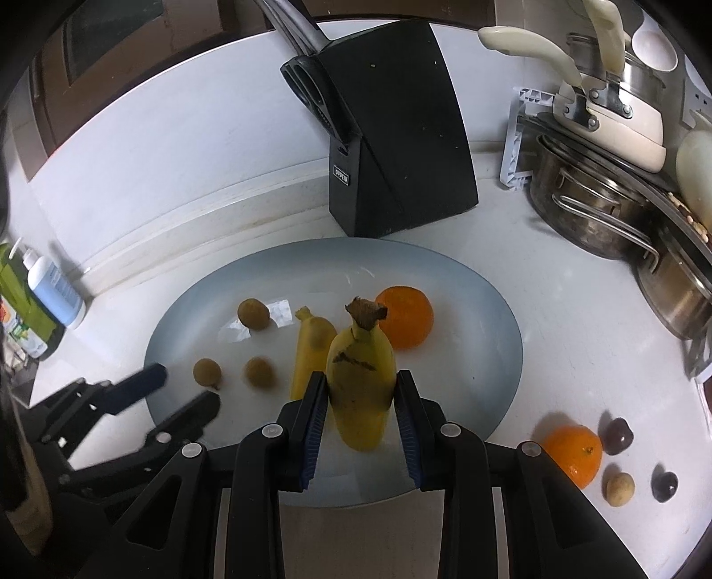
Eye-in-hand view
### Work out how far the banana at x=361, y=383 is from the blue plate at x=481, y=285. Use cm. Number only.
14.9

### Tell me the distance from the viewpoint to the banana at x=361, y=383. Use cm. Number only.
10.5

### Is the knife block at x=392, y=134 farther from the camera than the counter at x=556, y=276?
no

